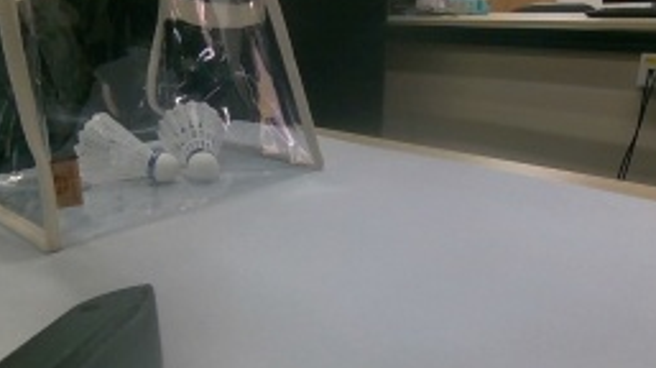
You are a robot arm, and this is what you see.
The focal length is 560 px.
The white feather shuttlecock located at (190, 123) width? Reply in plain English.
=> For the white feather shuttlecock located at (190, 123), the width is 1.9in.
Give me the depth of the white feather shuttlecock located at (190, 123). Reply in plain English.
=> The camera is separated from the white feather shuttlecock located at (190, 123) by 17.3in.
